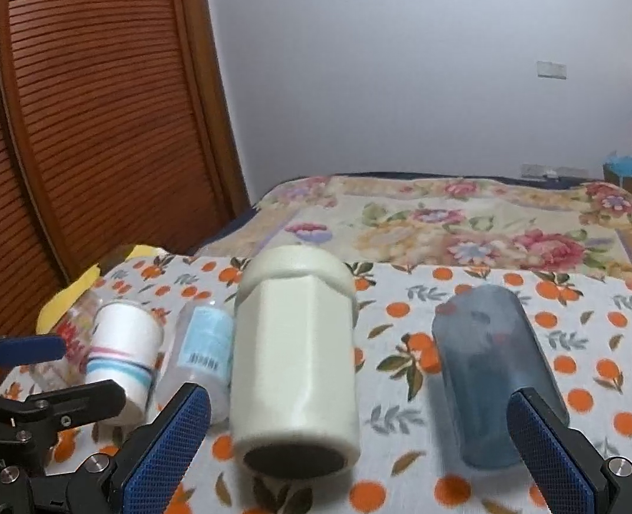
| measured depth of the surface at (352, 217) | 1.098 m |
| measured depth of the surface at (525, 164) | 1.767 m |
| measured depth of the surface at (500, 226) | 0.921 m |
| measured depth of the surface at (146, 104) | 0.971 m |
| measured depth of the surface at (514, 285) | 0.299 m |
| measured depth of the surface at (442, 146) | 1.908 m |
